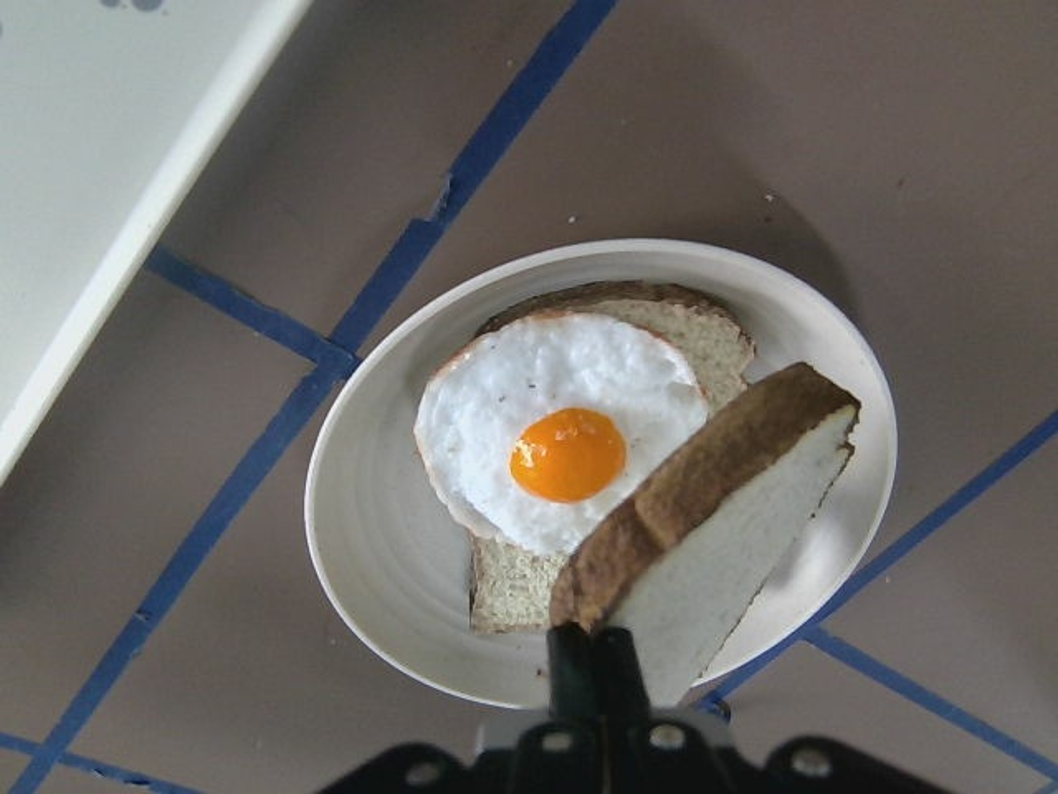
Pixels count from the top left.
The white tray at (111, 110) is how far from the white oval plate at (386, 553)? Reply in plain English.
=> Somewhere around 0.162 meters.
